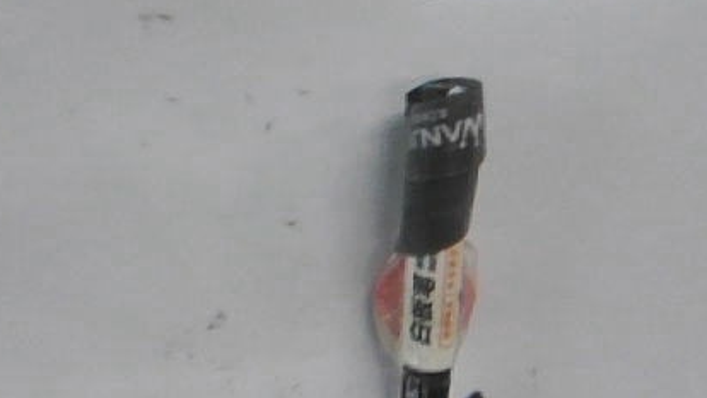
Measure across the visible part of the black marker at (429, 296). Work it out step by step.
True size ≈ 2.8 cm
Opposite edges: (375, 288), (473, 304)
Size in the image = √((473 − 375)² + (304 − 288)²) = 99 px
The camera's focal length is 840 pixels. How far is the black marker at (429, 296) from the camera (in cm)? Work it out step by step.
Depth = focal length × true size ÷ size in the image = 840 × 2.8 ÷ 99 = 23.8 cm
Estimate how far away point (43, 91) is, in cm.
24.3
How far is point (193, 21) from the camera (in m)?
0.233
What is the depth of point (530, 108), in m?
0.233
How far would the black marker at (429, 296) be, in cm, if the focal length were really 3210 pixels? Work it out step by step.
Depth = focal length × true size ÷ size in the image = 3210 × 2.8 ÷ 99 = 90.8 cm
